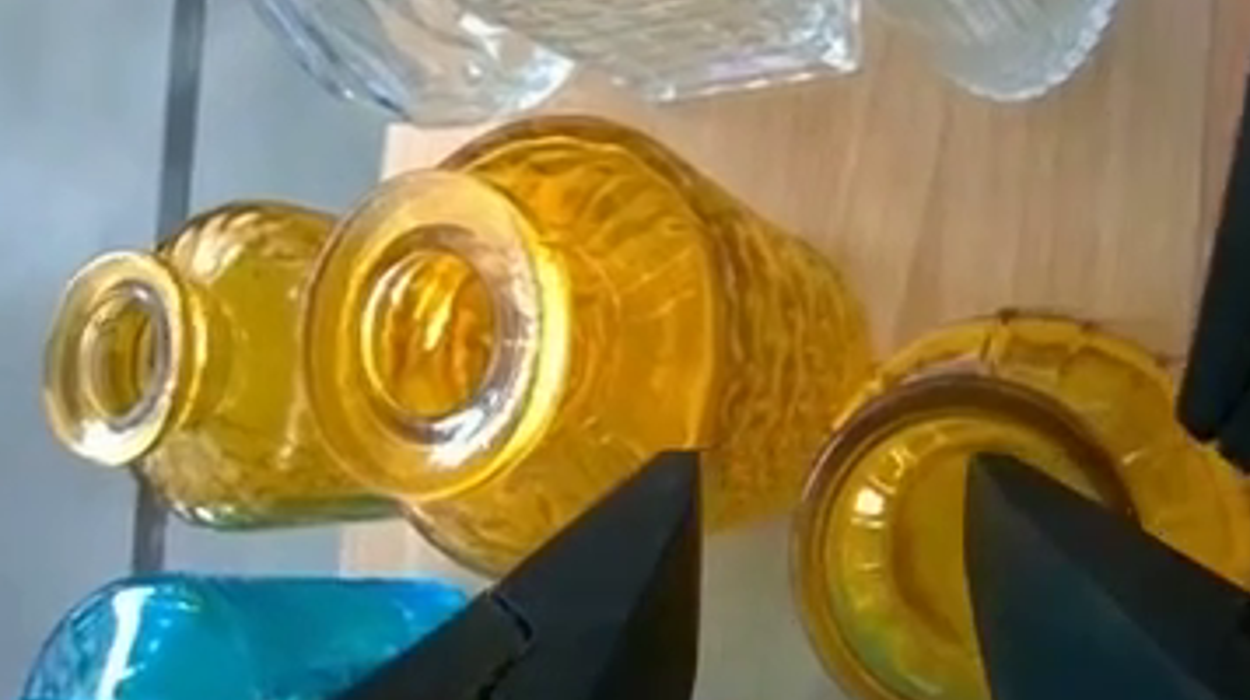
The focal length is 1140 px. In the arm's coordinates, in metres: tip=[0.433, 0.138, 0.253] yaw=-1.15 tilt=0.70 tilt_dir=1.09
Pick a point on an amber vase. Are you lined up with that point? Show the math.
Amber vase: pixel (173, 383)
Spot straight below the gripper: (868, 505)
Offset right in the image: about -0.119 m
Offset up in the image: about 0.019 m
Image right, in the arm's axes = (cos(yaw), sin(yaw)) = (cos(-1.15), sin(-1.15)) = (0.408, -0.913)
Image up, in the arm's axes = (-sin(yaw), cos(yaw)) = (0.913, 0.408)
Move = offset right * image right + offset up * image up = -0.119 * (0.408, -0.913) + 0.019 * (0.913, 0.408) = (-0.031, 0.116) m
New position = tip + move = (0.433, 0.138) + (-0.031, 0.116) = (0.402, 0.254) m
Distance to move = sqrt((-0.031)^2 + 0.116^2) = 0.120 m
Lined up (within 0.02 m)? 0.120 >= 0.02, so no
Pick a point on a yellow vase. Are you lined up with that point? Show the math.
Yellow vase: pixel (572, 320)
Spot straight below the gripper: (868, 505)
Offset right in the image: about -0.044 m
Offset up in the image: about 0.024 m
Image right, in the arm's axes = (cos(yaw), sin(yaw)) = (cos(-1.15), sin(-1.15)) = (0.408, -0.913)
Image up, in the arm's axes = (-sin(yaw), cos(yaw)) = (0.913, 0.408)
Move = offset right * image right + offset up * image up = -0.044 * (0.408, -0.913) + 0.024 * (0.913, 0.408) = (0.004, 0.050) m
New position = tip + move = (0.433, 0.138) + (0.004, 0.050) = (0.437, 0.188) m
Distance to move = sqrt(0.004^2 + 0.050^2) = 0.050 m
Lined up (within 0.02 m)? 0.050 >= 0.02, so no
